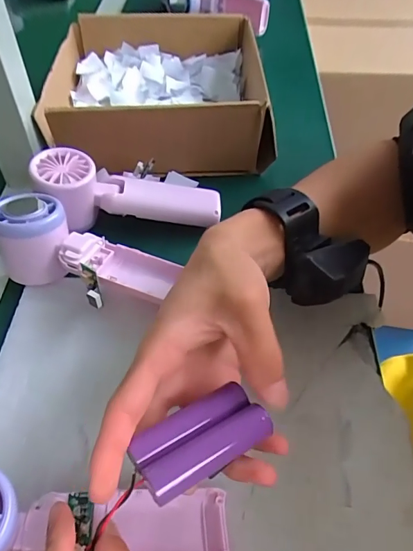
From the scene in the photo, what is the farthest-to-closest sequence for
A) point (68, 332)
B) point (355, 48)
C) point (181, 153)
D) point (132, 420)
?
point (355, 48)
point (181, 153)
point (68, 332)
point (132, 420)

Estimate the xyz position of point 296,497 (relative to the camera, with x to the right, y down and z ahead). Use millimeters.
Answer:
(53, 132, 233)

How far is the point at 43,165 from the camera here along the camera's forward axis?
35.0 centimetres

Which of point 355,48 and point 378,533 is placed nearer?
point 378,533

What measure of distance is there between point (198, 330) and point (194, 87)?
390 mm

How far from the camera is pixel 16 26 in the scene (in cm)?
80.1

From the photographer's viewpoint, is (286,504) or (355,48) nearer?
(286,504)

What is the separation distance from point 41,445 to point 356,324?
9.55 inches

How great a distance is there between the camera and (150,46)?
0.500 m

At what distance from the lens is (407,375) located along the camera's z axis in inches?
17.02

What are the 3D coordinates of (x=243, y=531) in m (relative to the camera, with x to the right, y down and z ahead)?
(0.021, 0.147, 0.222)

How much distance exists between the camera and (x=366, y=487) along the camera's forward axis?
9.37 inches

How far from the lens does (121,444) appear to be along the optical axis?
17.8 cm

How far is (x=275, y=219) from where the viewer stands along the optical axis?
0.283 m

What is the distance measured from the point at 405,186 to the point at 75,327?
0.270 meters

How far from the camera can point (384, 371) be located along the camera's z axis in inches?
17.38

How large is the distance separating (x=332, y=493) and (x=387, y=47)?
97.1 centimetres

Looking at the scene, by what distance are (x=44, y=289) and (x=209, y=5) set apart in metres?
0.548

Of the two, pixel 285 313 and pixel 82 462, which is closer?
pixel 82 462

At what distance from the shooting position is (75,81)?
499 millimetres

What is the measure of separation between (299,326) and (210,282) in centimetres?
12.4

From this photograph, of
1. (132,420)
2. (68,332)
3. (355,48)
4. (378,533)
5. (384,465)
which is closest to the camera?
(132,420)

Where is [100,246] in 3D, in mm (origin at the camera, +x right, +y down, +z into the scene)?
(-85, -22, 332)
